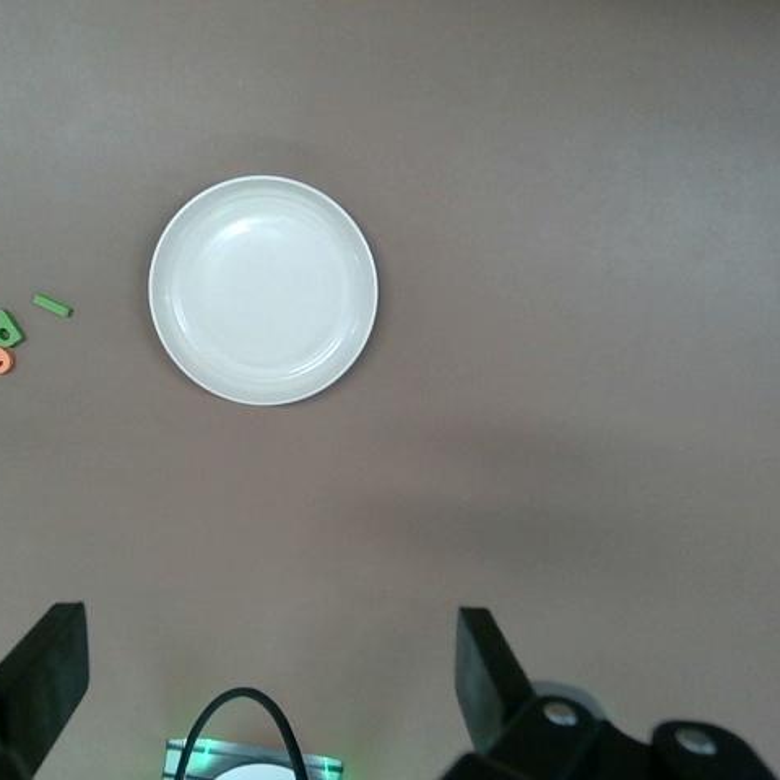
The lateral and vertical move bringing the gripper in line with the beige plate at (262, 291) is 0.037 m left and 0.103 m up.
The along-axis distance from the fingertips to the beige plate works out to 0.419 m.
